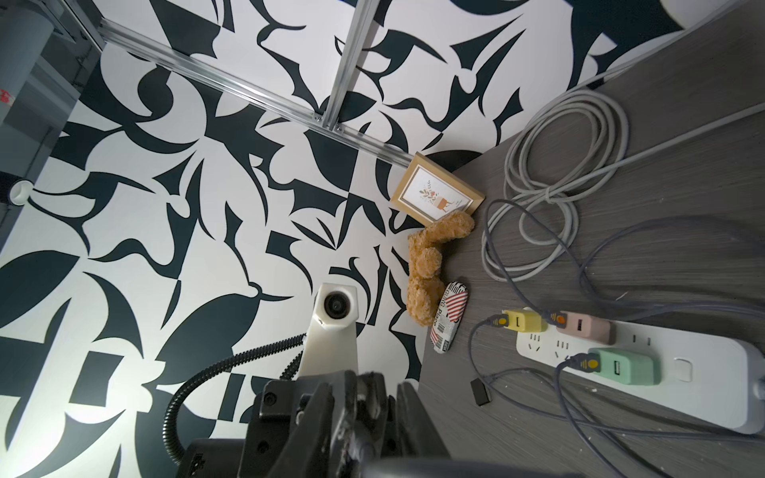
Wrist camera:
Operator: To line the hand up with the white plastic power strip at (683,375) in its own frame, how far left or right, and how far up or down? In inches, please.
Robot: right by 12.0, then down by 5.4
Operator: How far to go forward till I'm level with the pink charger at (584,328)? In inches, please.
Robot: 6.9
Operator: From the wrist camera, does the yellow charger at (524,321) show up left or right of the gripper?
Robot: right
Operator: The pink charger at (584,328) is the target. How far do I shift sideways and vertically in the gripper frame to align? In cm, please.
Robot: right by 24.8, then down by 13.3
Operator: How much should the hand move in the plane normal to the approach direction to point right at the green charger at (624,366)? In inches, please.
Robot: right by 9.9, then down by 5.2
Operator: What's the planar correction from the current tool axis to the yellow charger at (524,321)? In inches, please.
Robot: right by 8.6, then down by 7.0
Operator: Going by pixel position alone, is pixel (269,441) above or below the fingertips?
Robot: below
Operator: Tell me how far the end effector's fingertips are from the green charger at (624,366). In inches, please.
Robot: 12.3
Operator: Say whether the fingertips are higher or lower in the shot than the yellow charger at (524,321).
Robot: lower
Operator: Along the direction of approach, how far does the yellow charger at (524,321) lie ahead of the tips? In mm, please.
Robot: 232
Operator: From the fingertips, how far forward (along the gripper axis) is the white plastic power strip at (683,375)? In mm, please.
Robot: 119
